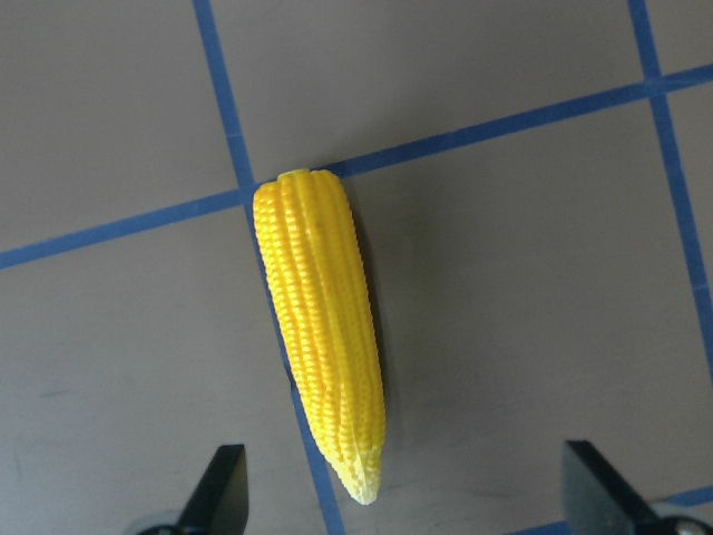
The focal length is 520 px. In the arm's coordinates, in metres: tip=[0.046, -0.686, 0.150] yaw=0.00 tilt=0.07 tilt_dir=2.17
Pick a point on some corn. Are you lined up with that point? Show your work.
Corn: pixel (303, 214)
Spot straight below the gripper: (390, 353)
Gap right in the picture: about -0.044 m
Gap up in the picture: about 0.081 m
Picture right, in the arm's axes = (cos(yaw), sin(yaw)) = (cos(0.00), sin(0.00)) = (1.000, 0.000)
Picture up, in the arm's axes = (-sin(yaw), cos(yaw)) = (0.000, 1.000)
Move = gap right * picture right + gap up * picture up = -0.044 * (1.000, 0.000) + 0.081 * (0.000, 1.000) = (-0.044, 0.081) m
Goal = tip + move = (0.046, -0.686) + (-0.044, 0.081) = (0.002, -0.605) m
Distance to move = sqrt((-0.044)^2 + 0.081^2) = 0.092 m
Lined up (within 0.02 m)? 0.092 >= 0.02, so no
